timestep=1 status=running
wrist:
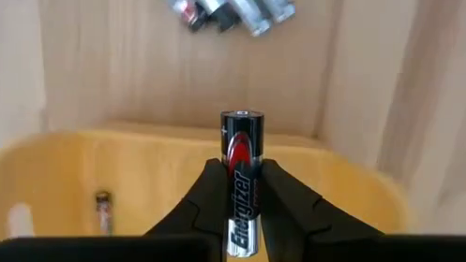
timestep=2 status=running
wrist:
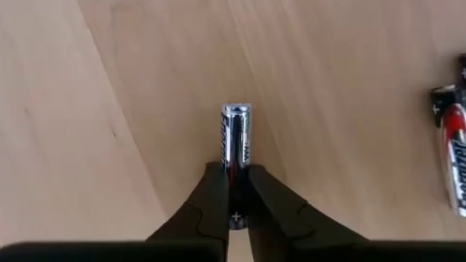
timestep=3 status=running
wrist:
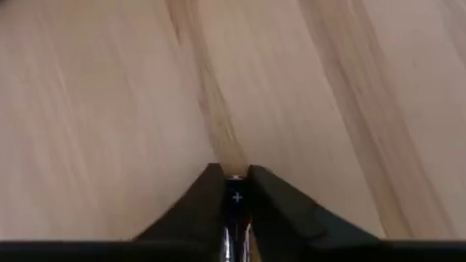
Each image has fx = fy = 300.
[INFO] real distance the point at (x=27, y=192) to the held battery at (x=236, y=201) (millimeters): 66
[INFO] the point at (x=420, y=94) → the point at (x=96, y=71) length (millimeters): 99
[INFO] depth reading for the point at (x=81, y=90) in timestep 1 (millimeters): 202
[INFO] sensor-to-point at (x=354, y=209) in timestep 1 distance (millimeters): 227
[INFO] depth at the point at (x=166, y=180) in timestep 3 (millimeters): 92
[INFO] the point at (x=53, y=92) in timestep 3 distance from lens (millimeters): 92
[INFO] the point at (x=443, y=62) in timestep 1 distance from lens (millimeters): 195
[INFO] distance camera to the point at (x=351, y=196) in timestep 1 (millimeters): 224
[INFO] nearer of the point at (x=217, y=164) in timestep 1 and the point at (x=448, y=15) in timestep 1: point at (x=217, y=164) in timestep 1
